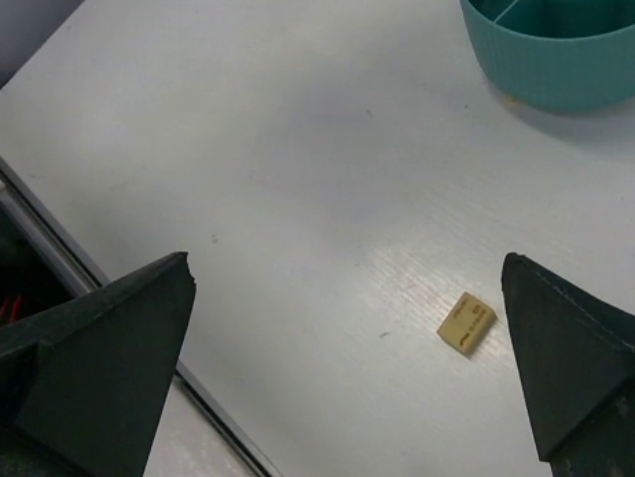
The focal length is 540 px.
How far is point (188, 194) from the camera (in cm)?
45.9
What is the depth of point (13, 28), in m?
0.65
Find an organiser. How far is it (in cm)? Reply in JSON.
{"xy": [564, 47], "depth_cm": 29.8}
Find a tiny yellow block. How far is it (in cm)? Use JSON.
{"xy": [472, 318], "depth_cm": 33.1}
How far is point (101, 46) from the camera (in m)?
0.59
